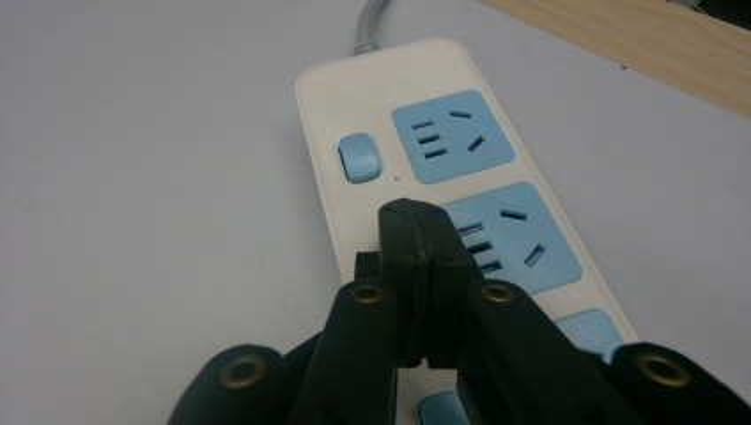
The estimated width of the small blue switch at column 358, row 154 is 1.2 centimetres.
From the lens, the small blue switch at column 358, row 154 is about 12.8 centimetres away.
The estimated depth of the white power strip at column 413, row 137 from the camera is 13.2 centimetres.
